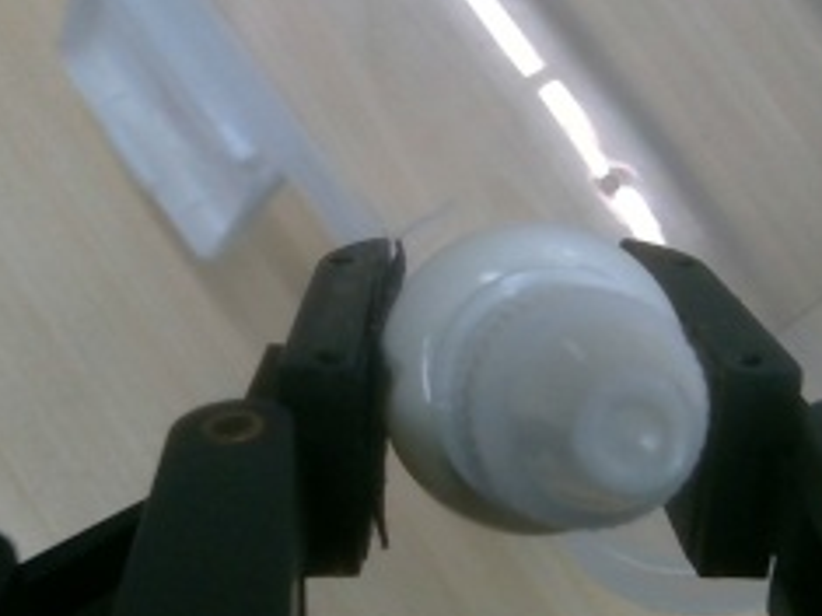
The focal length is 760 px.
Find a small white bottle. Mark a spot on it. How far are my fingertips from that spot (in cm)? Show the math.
Where the fingertips would meet: pixel (492, 292), depth ≈ 11.2 cm
Small white bottle: pixel (550, 383), depth ≈ 7.0 cm
Ahead = object depth − fingertip depth = 7.0 − 11.2 = -4.2 cm
Right of the fingertips ≈ 0.2 cm
Down from the fingertips ≈ 0.6 cm
Straight-line distance = √(ahead² + right² + down²) = √((-4.2)² + 0.2² + 0.6²) = 4.2 cm
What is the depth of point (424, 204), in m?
0.247
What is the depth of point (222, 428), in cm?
7.2
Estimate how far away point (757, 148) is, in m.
0.248
